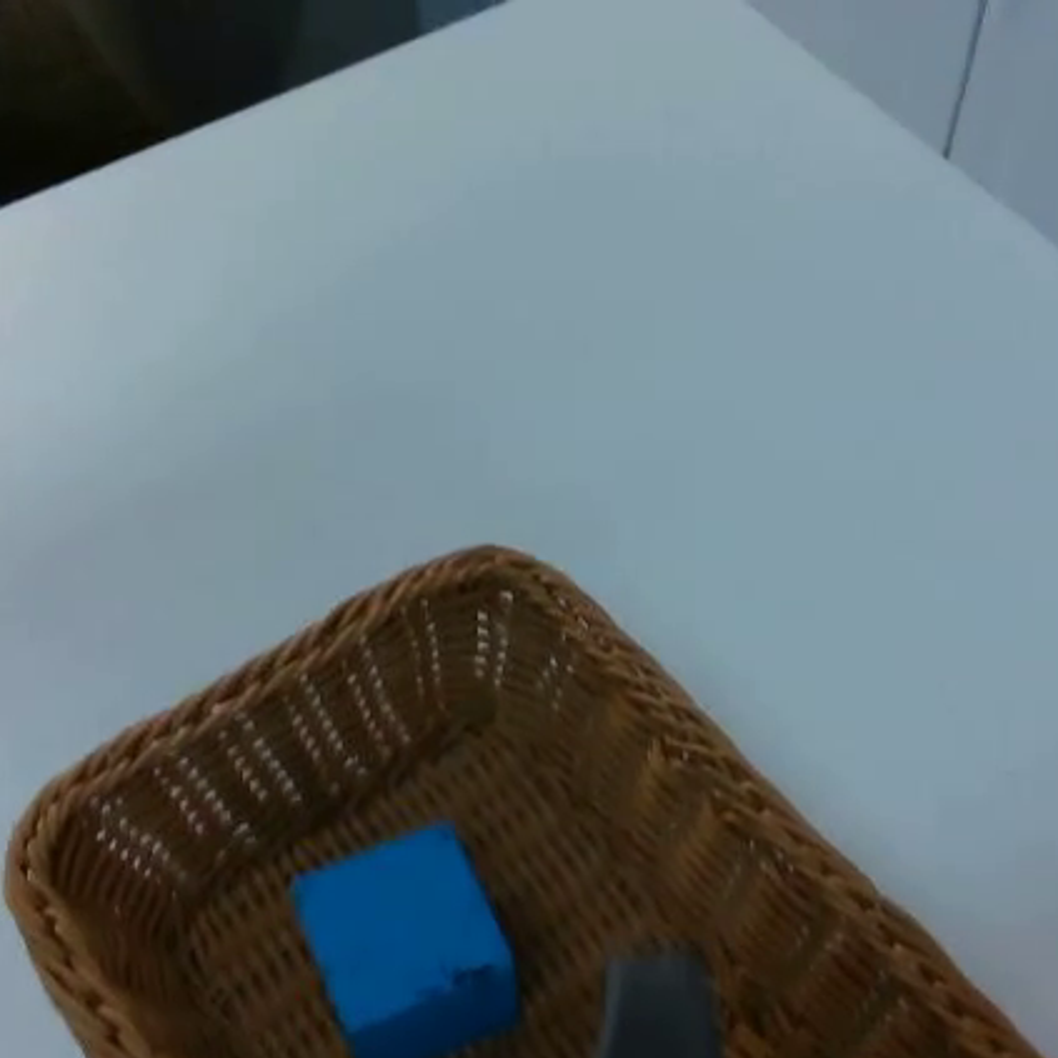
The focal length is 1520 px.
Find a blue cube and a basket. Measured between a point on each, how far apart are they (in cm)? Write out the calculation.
Blue cube: at (403, 936), depth: about 42.1 cm
Basket: at (471, 694), depth: about 50.9 cm
Offset across the image: about 6.6 cm
Depth offset = 50.9 - 42.1 = 8.8 cm
Straight-line distance = sqrt(offset across the image^2 + depth offset^2) = sqrt(6.6^2 + 8.8^2) = 11.0 cm
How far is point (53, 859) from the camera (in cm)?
43.8
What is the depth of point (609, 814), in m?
0.487
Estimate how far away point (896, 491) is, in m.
0.580
